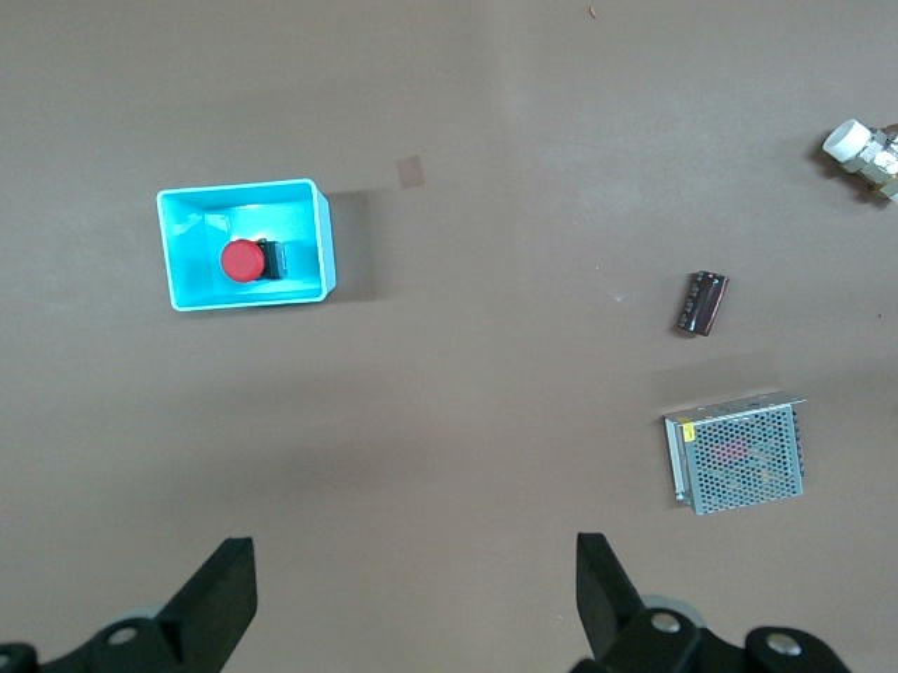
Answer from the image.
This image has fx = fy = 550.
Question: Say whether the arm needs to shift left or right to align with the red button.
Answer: left

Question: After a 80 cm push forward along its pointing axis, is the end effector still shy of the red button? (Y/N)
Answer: N

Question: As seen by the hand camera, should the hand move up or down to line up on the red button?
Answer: up

